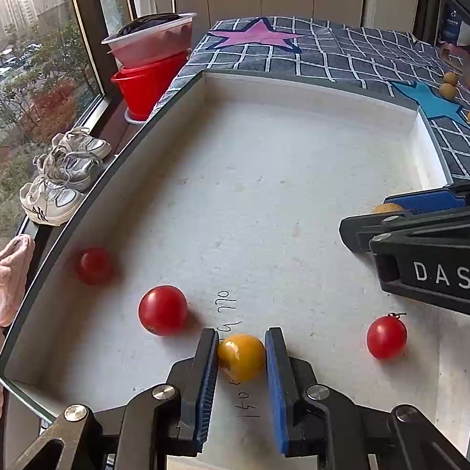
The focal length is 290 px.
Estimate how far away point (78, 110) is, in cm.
111.9
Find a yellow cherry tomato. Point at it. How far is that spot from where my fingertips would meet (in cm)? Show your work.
Where the fingertips would meet: pixel (241, 337), depth ≈ 13.1 cm
Yellow cherry tomato: pixel (240, 357), depth ≈ 11.0 cm
Ahead = object depth - fingertip depth = 11.0 - 13.1 = -2.1 cm
Right of the fingertips ≈ 0.0 cm
Down from the fingertips ≈ 0.3 cm
Straight-line distance = sqrt(ahead^2 + right^2 + down^2) = sqrt((-2.1)^2 + 0.0^2 + 0.3^2) = 2.1 cm
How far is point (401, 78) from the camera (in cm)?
31.9
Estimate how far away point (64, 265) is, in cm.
13.2
